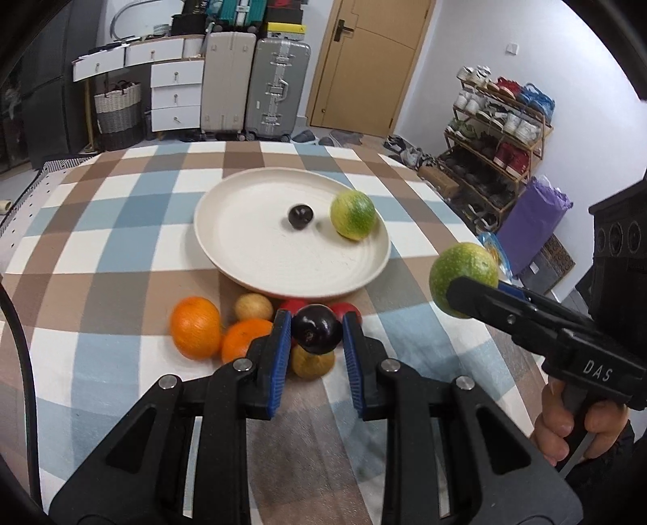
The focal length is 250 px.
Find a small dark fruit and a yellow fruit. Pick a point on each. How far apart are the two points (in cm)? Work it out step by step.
Small dark fruit: pixel (315, 325), depth ≈ 12.1 cm
Yellow fruit: pixel (250, 305), depth ≈ 18.5 cm
Difference in the image plane ≈ 5.1 cm
Depth difference = 18.5 - 12.1 = 6.4 cm
Straight-line distance = √(difference in the image plane² + depth difference²) = √(5.1² + 6.4²) = 8.2 cm
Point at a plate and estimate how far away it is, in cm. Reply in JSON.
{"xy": [246, 234], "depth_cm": 27.2}
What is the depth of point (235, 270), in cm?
23.0
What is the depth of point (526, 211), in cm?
109.0
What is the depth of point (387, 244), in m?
0.272
